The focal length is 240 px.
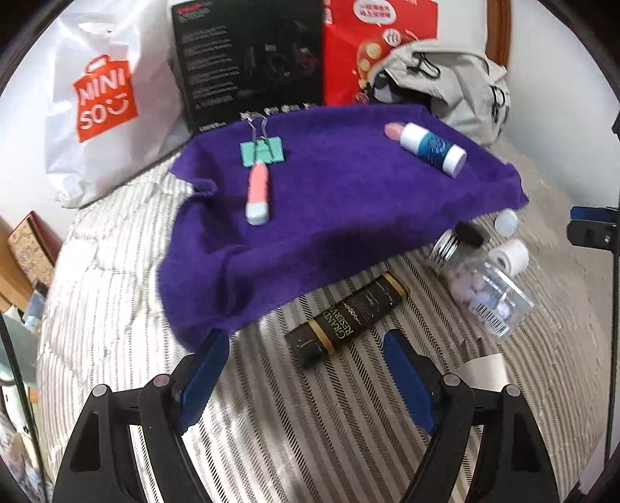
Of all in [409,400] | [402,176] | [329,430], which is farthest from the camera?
[402,176]

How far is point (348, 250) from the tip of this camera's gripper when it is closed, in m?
0.052

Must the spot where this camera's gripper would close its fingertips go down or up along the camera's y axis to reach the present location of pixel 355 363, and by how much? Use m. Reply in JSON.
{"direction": "down", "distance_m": 0.018}

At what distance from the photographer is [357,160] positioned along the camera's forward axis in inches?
9.05

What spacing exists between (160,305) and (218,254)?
7.4 cm

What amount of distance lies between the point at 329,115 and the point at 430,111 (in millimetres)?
196

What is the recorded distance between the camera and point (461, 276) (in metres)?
0.128

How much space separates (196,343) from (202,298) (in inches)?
1.30

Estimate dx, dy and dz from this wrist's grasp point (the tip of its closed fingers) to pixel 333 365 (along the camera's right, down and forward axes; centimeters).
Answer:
(1.5, 1.8, -0.9)

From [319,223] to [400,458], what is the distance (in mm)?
164

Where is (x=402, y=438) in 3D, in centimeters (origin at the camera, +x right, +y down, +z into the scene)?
(5.0, 9.0, 9.4)

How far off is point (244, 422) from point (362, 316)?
88 millimetres

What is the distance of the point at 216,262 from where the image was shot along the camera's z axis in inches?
4.42

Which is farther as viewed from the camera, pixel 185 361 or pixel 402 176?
pixel 402 176

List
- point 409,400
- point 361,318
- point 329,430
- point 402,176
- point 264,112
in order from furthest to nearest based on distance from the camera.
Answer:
point 264,112
point 402,176
point 361,318
point 329,430
point 409,400

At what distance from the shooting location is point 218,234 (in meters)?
0.143

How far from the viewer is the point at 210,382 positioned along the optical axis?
0.082 m

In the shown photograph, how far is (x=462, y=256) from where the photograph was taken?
12.6 centimetres

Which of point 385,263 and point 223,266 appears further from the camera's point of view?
point 385,263

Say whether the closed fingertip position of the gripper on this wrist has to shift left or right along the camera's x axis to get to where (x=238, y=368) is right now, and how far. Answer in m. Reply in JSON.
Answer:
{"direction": "left", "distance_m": 0.038}

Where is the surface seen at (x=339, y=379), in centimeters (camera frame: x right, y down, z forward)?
(1.8, 6.0, 11.7)

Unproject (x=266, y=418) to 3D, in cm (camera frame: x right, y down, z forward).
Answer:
(-2.1, 7.9, 10.5)

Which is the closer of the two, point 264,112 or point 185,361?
point 185,361

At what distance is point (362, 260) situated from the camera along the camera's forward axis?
0.486ft

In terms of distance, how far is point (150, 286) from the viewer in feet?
0.509

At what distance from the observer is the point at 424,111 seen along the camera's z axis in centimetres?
27.0

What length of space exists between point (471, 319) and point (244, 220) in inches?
7.16
